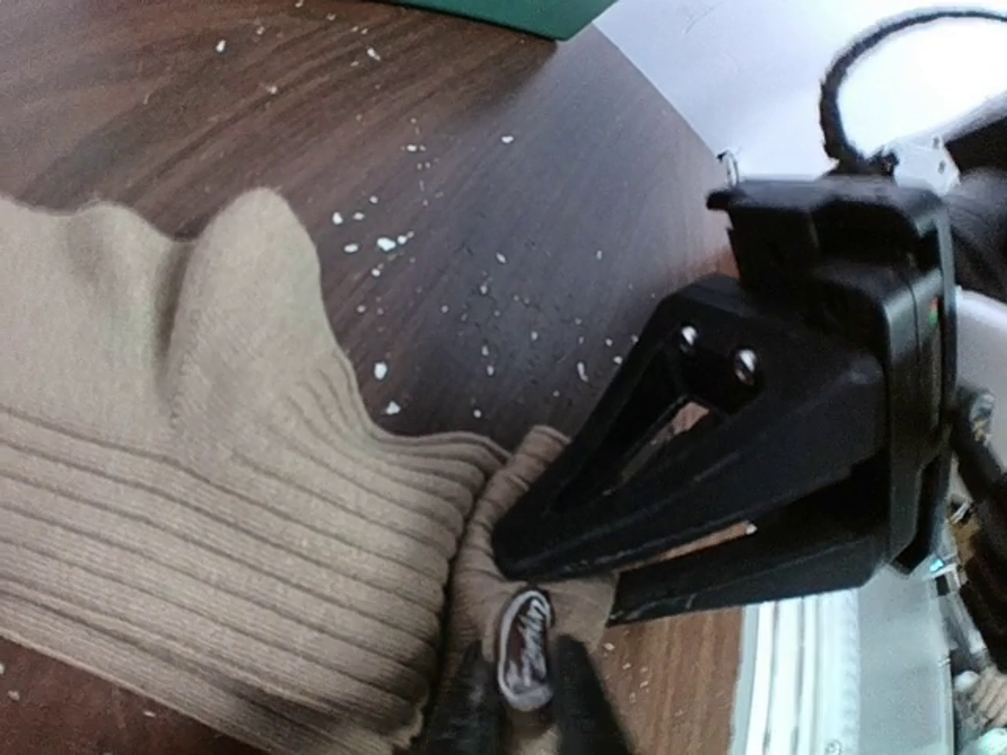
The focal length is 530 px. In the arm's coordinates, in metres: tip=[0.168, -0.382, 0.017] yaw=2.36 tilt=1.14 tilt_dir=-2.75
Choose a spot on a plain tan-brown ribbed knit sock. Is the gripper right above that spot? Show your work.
Plain tan-brown ribbed knit sock: at (222, 543)
Going straight down, the gripper lands at: (522, 662)
Offset right in the picture ~ -0.057 m
Offset up in the picture ~ 0.015 m
Picture right, in the arm's axes = (cos(yaw), sin(yaw)) = (cos(2.36), sin(2.36)) = (-0.710, 0.704)
Picture up, in the arm's axes = (-sin(yaw), cos(yaw)) = (-0.704, -0.710)
Move = offset right * picture right + offset up * picture up = -0.057 * (-0.710, 0.704) + 0.015 * (-0.704, -0.710) = (0.030, -0.051) m
New position = tip + move = (0.168, -0.382) + (0.030, -0.051) = (0.198, -0.433) m
Distance to move = sqrt(0.030**2 + (-0.051)**2) = 0.059 m
Lined up (within 0.02 m)? 0.059 >= 0.02, so no
